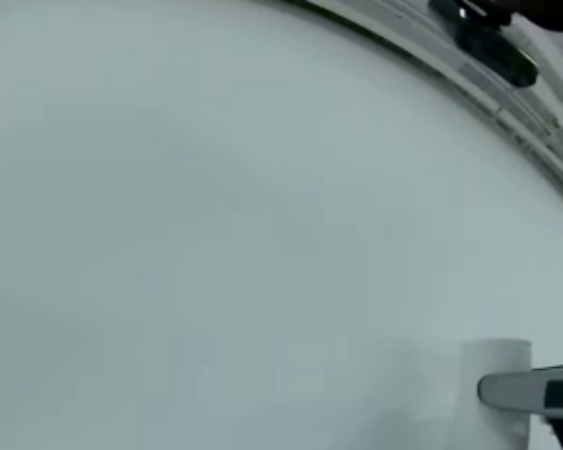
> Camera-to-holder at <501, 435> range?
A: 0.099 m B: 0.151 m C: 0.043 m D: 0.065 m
B
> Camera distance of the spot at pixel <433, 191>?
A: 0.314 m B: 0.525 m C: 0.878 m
B
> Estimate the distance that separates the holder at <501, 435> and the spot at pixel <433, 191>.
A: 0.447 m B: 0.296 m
A
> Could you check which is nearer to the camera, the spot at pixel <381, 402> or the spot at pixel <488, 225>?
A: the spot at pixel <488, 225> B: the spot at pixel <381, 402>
B
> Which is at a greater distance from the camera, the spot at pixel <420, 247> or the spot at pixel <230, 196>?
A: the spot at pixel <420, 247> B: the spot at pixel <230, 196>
A
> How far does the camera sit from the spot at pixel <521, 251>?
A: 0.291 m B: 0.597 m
B
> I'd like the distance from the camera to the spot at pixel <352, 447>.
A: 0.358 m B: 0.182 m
B
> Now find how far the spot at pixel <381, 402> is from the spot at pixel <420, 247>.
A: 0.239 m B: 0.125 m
A
